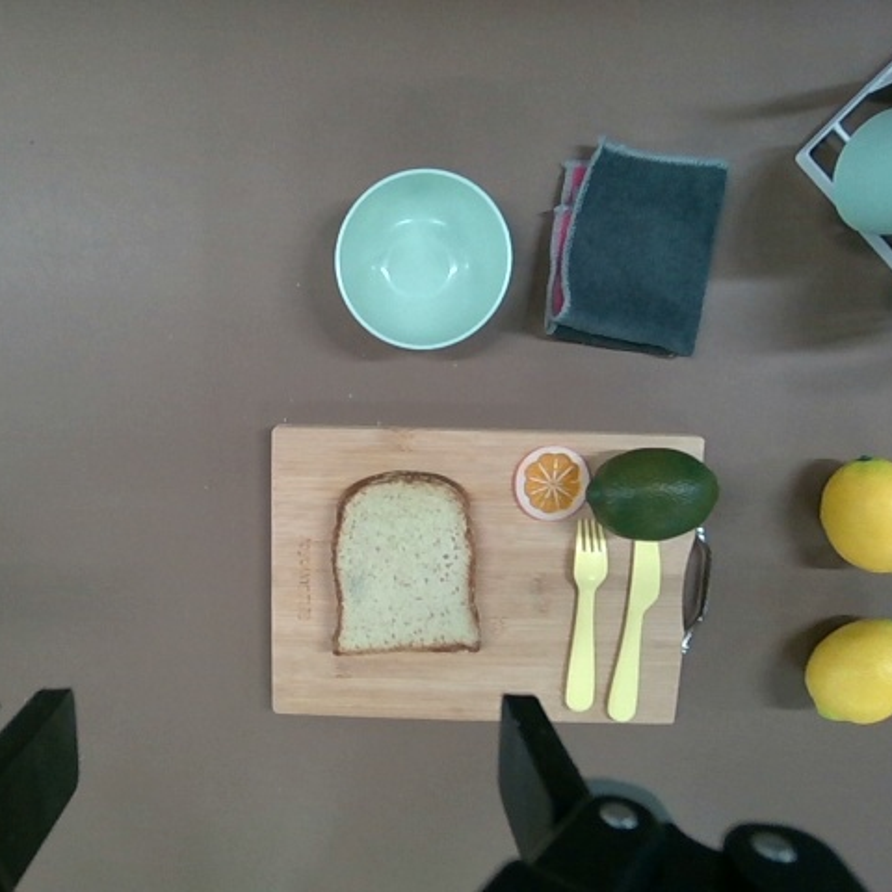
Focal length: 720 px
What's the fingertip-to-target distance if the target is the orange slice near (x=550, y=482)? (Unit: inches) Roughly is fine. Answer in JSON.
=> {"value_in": 17}
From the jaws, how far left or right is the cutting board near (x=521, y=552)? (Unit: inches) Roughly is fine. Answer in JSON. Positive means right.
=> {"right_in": 6}
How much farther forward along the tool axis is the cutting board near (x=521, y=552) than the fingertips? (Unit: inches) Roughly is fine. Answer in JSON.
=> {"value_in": 15}
